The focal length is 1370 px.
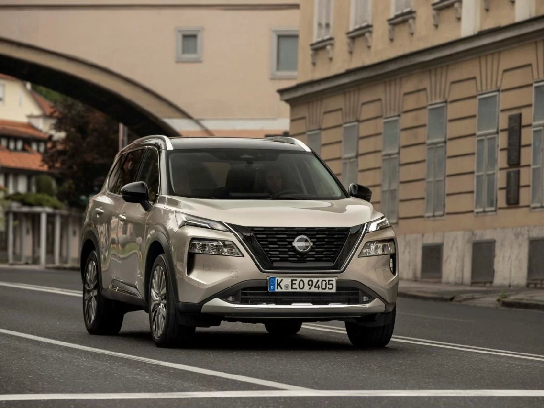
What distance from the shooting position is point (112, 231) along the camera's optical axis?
13.0m

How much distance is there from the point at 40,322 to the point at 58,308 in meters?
2.86

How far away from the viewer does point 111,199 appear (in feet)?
43.9

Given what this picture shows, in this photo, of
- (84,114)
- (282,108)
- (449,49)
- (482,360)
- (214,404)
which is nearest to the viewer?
(214,404)

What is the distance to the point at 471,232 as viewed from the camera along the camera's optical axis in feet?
90.4

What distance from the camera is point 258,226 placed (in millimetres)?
11031

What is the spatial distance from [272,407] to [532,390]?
1973mm

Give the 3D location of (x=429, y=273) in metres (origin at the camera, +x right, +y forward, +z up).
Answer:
(3.35, 29.15, -1.48)

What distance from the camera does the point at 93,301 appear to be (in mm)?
13418

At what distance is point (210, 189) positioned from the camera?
12.0 m

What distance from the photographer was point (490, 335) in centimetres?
1440

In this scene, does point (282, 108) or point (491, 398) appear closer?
point (491, 398)

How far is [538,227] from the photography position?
25042mm

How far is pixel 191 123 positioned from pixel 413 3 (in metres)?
13.4

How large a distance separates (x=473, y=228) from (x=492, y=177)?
3.81 feet

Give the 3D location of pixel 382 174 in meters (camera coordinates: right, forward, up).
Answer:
(2.59, 32.10, 0.69)

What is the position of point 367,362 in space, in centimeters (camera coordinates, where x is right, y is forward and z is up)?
(72, 1041, -120)

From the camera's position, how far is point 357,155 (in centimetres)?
3344

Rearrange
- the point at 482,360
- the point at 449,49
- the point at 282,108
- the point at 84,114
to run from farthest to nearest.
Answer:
the point at 84,114, the point at 282,108, the point at 449,49, the point at 482,360

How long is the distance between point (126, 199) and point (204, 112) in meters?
30.7

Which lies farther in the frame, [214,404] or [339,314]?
[339,314]

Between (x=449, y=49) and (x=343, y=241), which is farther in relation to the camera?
(x=449, y=49)

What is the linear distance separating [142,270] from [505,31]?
16.0 meters
